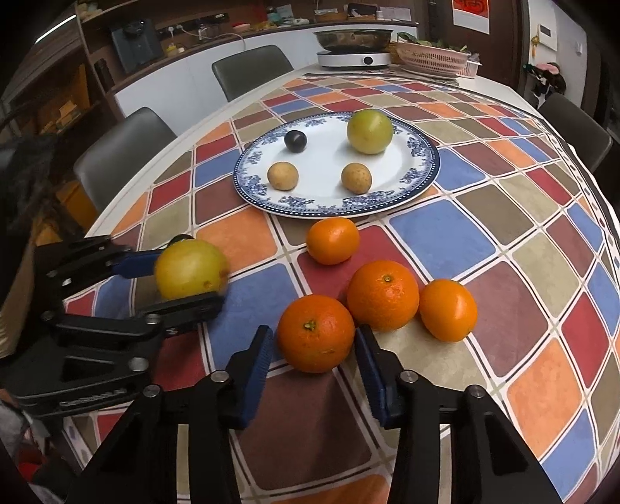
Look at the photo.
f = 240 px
gripper opening for the orange located at (316, 332) (mm): 38
nearer item, the orange located at (316, 332) vs the table located at (503, 216): orange
the big yellow pomelo located at (190, 269) distance from lens (mm): 125
